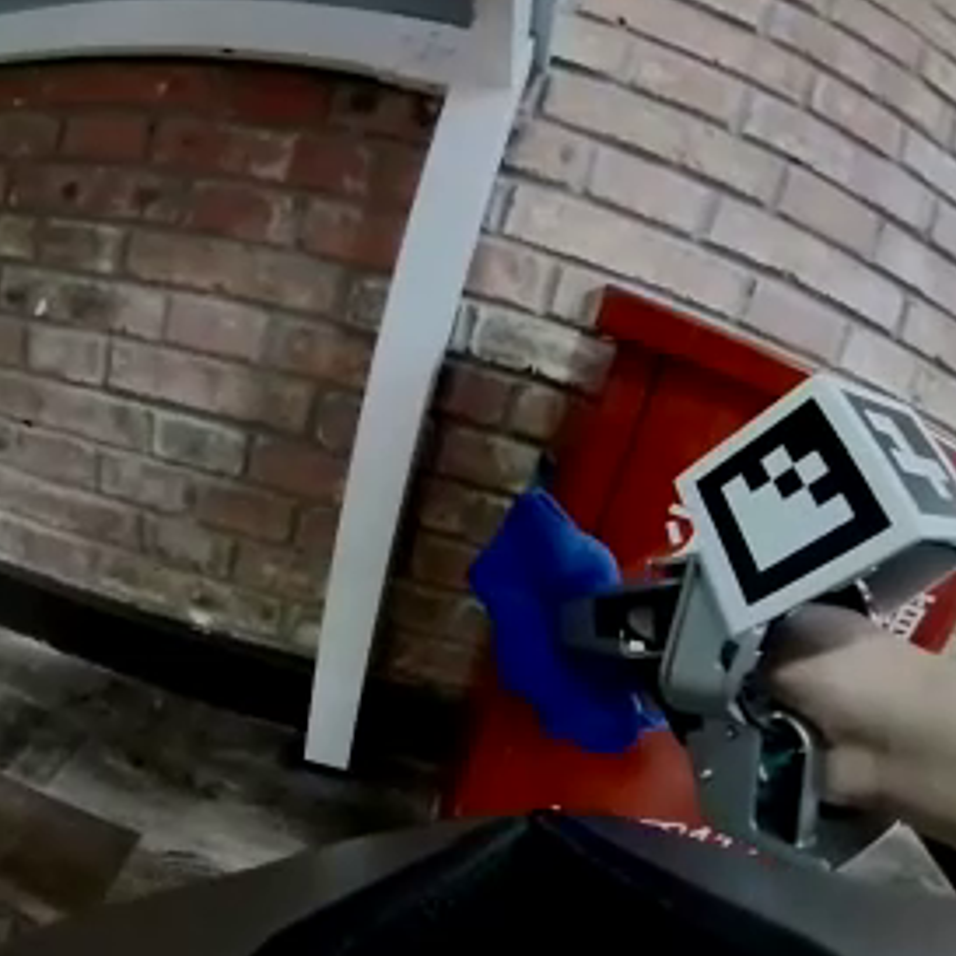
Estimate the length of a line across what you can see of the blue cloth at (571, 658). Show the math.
True span ~ 14.2 cm
Endpoints: (519, 501), (602, 751)
Span in the image = sqrt((602 - 519)**2 + (751 - 501)**2) = 263 px
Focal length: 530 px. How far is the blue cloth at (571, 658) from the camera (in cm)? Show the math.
Distance from the camera = focal length * true span / span in the image = 530 * 14.2 / 263 = 28.6 cm
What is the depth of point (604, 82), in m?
0.392
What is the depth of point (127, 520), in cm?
51.5
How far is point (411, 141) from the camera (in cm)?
40.3
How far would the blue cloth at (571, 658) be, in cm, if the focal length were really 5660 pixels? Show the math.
Distance from the camera = focal length * true span / span in the image = 5660 * 14.2 / 263 = 305.6 cm
